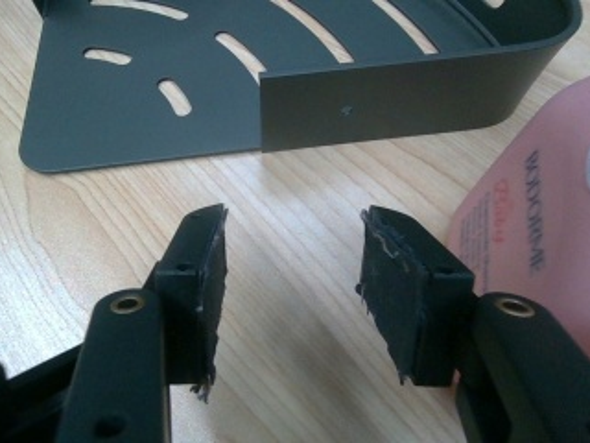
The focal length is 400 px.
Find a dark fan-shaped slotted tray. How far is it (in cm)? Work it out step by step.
Pixel: (102, 120)
Edges: (32, 85), (528, 85)
Apparent size = 528 − 32 = 496 px
True size ≈ 21.0 cm
Distance from the camera = focal length × true size / apparent size = 400 × 21.0 / 496 = 16.9 cm
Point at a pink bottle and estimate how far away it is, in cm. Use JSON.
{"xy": [548, 233], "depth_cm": 7.7}
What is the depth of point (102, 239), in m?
0.15
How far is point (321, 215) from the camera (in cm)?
15.2
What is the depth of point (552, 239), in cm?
7.5
